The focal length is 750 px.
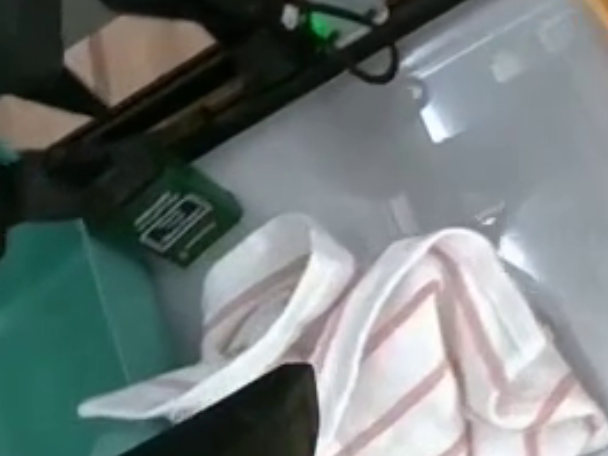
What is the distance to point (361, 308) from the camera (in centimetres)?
35.0

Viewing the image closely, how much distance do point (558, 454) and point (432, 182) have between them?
7.64 inches

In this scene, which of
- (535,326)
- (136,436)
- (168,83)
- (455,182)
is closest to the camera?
(535,326)

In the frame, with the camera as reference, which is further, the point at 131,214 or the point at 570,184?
the point at 131,214

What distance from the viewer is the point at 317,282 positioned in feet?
1.20

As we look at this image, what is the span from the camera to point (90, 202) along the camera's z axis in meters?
0.50

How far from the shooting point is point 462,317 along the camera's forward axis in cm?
33.9

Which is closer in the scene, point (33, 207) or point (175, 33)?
point (33, 207)

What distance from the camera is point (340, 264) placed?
1.207 ft

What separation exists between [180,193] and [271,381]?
0.41 m

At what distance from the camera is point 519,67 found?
1.523 ft

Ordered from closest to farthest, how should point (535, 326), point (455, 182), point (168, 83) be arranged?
point (535, 326)
point (455, 182)
point (168, 83)

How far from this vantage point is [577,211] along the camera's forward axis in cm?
40.6

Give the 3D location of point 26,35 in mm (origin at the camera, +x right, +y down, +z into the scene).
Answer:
(-107, -77, 336)

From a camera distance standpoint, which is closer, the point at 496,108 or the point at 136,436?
the point at 136,436

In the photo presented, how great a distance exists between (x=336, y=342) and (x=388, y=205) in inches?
5.73

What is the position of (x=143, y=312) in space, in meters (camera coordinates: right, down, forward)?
(-0.095, 0.054, 0.495)

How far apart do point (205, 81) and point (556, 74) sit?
0.27 m

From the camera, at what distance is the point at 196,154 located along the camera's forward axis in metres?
0.58

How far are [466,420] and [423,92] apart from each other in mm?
237

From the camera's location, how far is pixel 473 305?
33.7cm

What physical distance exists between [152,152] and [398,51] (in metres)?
0.17

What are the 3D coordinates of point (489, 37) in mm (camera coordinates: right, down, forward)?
(123, -127, 485)
